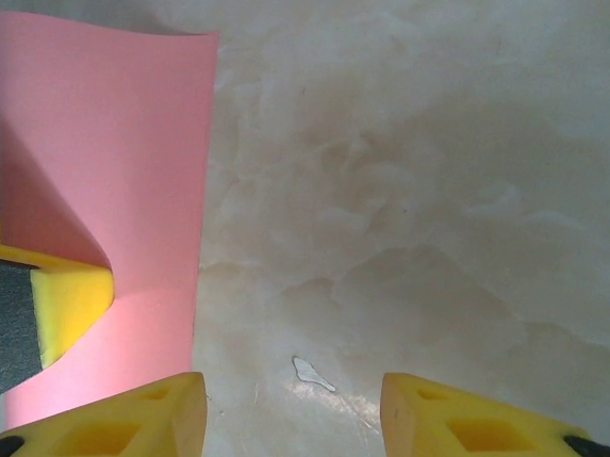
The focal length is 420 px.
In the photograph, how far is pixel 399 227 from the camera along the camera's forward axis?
114mm

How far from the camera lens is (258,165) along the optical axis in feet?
0.461

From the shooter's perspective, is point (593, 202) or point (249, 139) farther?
point (249, 139)

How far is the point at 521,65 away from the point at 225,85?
3.68 inches

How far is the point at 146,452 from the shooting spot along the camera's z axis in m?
0.059

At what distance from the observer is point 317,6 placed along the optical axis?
0.126 m

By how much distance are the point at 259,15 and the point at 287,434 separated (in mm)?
139

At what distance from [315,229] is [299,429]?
65 millimetres

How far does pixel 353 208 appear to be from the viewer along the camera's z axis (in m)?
0.122

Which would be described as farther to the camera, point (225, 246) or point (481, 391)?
point (225, 246)

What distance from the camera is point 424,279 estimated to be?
11.1 centimetres

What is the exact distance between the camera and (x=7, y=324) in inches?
5.01

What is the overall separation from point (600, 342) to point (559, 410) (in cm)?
1.8

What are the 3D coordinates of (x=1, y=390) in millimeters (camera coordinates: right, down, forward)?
(-98, 52, 130)

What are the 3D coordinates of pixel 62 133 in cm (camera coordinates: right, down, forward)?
(-9.4, -3.7, 15.8)

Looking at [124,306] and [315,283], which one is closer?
[315,283]

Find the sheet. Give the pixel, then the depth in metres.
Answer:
(133, 135), 0.159 metres

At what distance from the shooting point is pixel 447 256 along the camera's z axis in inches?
4.24
